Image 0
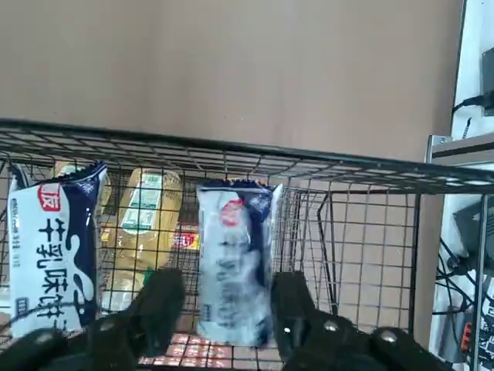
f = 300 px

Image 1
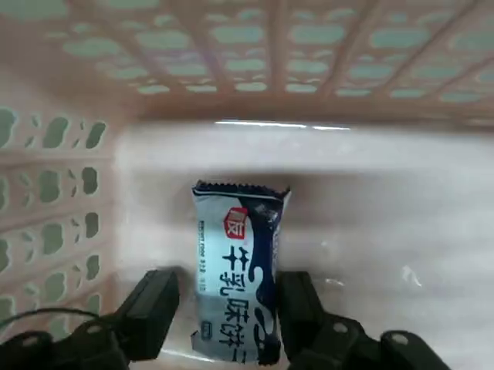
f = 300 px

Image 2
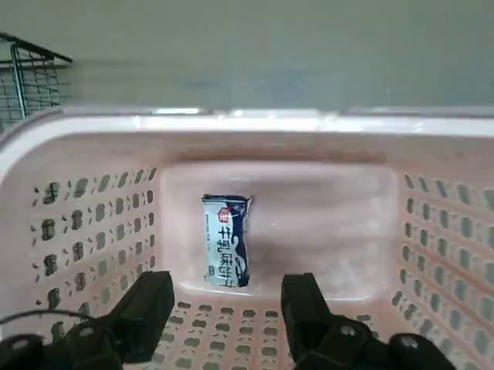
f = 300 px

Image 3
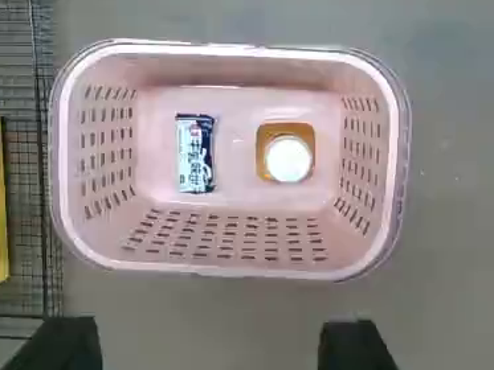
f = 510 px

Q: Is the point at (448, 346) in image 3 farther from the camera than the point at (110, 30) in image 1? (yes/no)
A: Yes.
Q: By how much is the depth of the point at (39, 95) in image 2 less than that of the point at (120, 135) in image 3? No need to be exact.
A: 9 inches.
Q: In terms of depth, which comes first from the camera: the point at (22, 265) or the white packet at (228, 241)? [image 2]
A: The point at (22, 265).
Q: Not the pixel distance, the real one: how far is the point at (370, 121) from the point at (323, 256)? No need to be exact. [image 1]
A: 3 inches.
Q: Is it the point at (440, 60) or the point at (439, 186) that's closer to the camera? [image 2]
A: The point at (439, 186).
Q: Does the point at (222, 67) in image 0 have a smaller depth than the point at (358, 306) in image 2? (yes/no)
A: No.
